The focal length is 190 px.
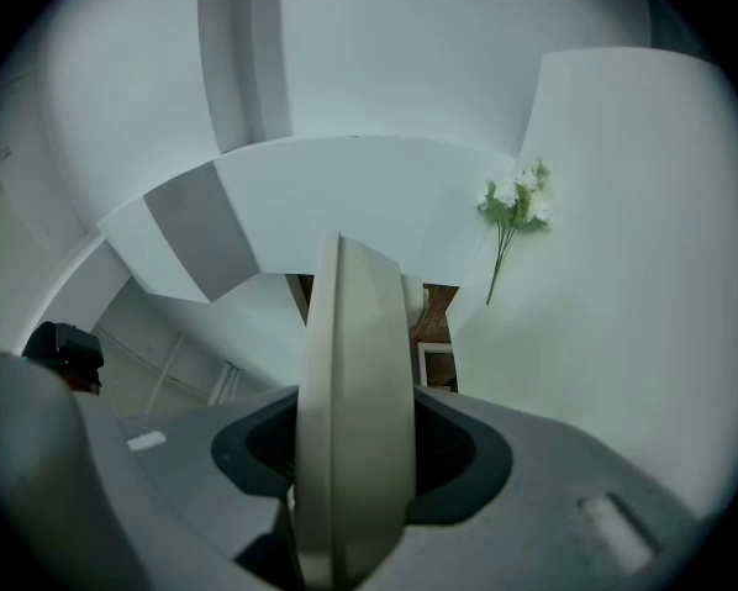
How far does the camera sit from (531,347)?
0.256 meters

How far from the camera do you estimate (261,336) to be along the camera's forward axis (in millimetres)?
1096

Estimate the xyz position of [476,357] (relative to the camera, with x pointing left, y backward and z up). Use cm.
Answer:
(-27.9, -43.2, -15.9)

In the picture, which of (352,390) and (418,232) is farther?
(418,232)

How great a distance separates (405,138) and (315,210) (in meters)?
0.252

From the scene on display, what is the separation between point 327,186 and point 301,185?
0.060m

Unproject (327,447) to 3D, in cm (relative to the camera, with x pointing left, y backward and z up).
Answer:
(1.7, -6.6, -6.5)

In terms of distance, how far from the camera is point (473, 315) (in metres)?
0.477

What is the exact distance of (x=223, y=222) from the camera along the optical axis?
0.413 meters

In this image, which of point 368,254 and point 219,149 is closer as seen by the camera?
point 368,254

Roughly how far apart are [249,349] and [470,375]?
1527mm

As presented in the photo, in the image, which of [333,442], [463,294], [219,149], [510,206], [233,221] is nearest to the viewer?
[333,442]

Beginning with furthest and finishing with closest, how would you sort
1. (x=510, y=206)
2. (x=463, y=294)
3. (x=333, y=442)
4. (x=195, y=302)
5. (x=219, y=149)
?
(x=195, y=302) > (x=463, y=294) > (x=219, y=149) > (x=510, y=206) > (x=333, y=442)

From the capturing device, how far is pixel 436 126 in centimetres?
27.7

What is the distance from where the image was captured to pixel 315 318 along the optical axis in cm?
9.1

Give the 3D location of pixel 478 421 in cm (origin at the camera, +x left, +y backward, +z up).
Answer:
(-4.1, -5.7, -4.8)

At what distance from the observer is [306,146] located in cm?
30.1

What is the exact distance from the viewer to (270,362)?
147.3 centimetres

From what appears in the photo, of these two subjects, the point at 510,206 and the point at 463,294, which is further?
the point at 463,294

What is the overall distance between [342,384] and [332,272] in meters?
0.057

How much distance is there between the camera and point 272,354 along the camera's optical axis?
1.328 m

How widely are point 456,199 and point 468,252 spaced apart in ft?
0.523

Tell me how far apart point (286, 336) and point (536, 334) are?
44.10 inches
